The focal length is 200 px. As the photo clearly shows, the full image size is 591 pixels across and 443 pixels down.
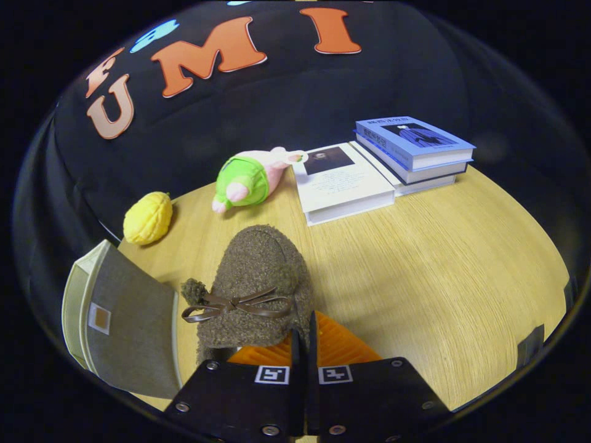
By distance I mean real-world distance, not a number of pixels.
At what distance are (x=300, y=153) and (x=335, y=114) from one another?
0.373 m

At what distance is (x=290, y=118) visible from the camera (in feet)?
1.918

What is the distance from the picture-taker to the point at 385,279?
23.3 centimetres

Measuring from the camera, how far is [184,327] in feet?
0.814

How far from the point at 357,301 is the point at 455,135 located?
88.9 cm

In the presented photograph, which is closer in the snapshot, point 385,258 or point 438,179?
point 385,258

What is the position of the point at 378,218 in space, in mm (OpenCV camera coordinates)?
(135, -6, 311)

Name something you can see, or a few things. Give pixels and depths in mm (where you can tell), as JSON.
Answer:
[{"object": "storage box", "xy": [117, 320]}, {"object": "brown shoe", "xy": [254, 282], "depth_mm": 132}]

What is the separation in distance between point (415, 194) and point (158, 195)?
2.055 ft

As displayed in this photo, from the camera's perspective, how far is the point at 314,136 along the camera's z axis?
639 millimetres

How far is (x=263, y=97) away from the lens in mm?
525

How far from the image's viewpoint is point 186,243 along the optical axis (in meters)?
0.421

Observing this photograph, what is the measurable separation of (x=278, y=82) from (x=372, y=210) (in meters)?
0.543

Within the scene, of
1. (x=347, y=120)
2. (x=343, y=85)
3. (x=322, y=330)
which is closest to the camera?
(x=322, y=330)

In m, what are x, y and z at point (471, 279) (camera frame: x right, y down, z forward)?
(0.234, 0.086, 0.180)

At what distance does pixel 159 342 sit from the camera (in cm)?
18.9

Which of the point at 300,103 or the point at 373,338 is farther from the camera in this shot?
the point at 300,103

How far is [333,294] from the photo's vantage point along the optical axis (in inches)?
9.50
